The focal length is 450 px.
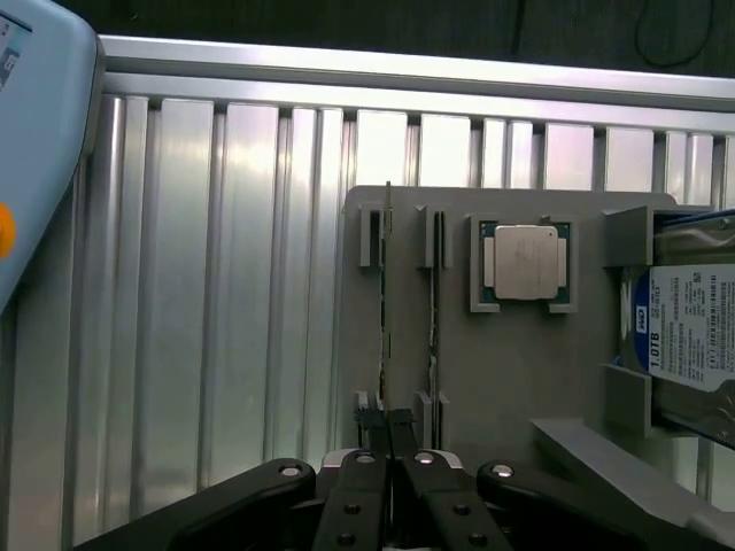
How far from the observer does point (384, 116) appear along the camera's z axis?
0.921 feet

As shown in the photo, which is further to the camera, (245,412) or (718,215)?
(245,412)

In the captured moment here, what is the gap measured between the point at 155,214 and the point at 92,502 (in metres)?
0.179

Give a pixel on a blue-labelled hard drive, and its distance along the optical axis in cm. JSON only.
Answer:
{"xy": [688, 326], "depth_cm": 21.8}

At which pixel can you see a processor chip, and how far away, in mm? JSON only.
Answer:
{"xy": [524, 261], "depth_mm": 262}

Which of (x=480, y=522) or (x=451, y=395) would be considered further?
(x=451, y=395)

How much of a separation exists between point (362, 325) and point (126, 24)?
3.994ft

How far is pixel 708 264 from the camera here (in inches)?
8.16

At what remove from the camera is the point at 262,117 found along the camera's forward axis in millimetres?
277

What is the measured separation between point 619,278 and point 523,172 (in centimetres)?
8.8

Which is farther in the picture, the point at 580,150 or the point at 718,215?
the point at 580,150

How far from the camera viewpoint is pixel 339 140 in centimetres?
28.0

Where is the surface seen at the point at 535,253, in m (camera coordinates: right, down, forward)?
(0.098, -0.016, 0.262)

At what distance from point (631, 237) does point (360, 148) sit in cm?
16.6

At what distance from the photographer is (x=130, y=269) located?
0.272 meters

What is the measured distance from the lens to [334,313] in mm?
279

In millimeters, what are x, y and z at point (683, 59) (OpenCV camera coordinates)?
(844, -590, 1190)

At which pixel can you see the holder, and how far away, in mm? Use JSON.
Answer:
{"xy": [504, 369], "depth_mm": 275}

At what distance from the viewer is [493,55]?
3.783 ft

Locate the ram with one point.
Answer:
(387,287)

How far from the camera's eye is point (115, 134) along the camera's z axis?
271 millimetres
